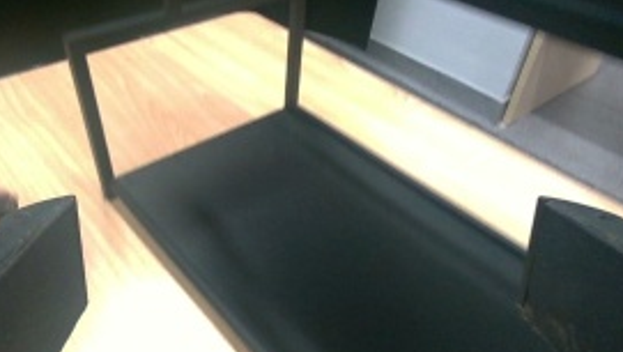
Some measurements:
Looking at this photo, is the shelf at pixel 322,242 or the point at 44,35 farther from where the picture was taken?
point at 44,35
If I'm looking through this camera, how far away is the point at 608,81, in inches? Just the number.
76.3
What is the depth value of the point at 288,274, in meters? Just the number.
0.294
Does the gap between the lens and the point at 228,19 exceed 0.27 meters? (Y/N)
Y
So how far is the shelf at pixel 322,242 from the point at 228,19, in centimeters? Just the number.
37.0
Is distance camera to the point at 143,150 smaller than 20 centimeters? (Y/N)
N
